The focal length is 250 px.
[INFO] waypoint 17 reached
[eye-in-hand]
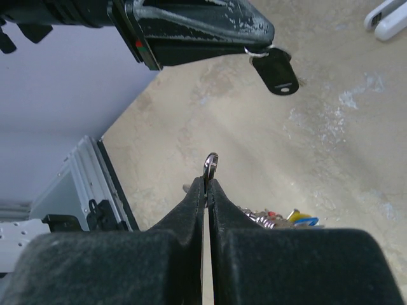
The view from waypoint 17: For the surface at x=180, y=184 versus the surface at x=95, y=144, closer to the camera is the surface at x=180, y=184.
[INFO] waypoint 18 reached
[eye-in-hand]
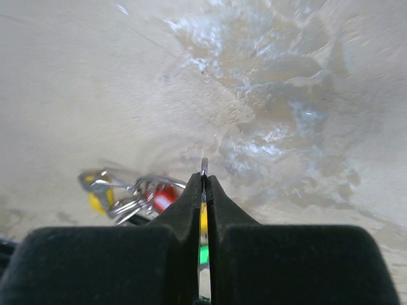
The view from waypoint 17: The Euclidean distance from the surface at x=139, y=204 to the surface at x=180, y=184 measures 11 cm.
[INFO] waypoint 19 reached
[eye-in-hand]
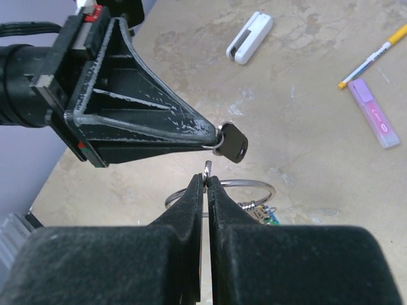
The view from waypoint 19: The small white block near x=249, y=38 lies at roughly 47 cm from the camera.
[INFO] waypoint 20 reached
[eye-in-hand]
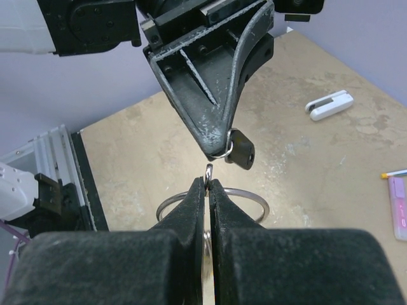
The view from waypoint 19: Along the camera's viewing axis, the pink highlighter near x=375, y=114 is 37 cm out.
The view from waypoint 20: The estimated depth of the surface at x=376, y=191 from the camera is 47 cm.
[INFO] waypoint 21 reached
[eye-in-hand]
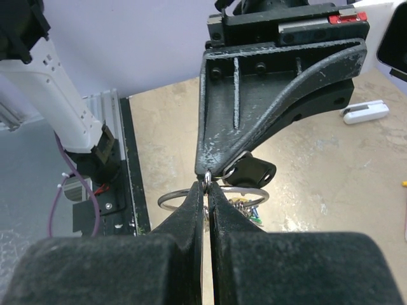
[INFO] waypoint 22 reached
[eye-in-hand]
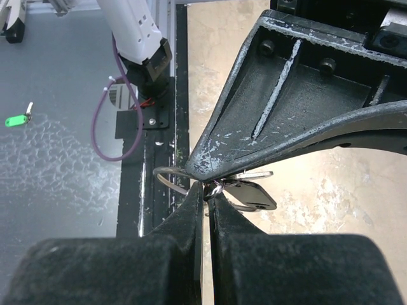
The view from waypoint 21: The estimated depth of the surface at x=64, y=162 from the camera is 62 cm.
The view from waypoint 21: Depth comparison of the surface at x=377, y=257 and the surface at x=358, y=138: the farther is the surface at x=358, y=138.
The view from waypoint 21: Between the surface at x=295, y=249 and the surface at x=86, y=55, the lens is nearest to the surface at x=295, y=249.
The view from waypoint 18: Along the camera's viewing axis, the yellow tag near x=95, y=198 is 22 cm out.
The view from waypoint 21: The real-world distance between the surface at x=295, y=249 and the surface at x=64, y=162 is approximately 70 cm.
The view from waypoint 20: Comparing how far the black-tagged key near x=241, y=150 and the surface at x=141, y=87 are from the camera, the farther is the surface at x=141, y=87.
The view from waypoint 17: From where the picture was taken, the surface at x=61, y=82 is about 51 cm away.
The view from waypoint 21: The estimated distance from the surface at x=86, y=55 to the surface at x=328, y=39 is 66 cm.
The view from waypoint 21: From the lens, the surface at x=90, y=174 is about 51 cm away.
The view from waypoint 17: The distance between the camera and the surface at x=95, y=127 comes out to 64 cm.
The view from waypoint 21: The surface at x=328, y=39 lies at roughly 15 cm from the camera.
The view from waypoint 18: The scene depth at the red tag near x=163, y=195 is 20 cm.
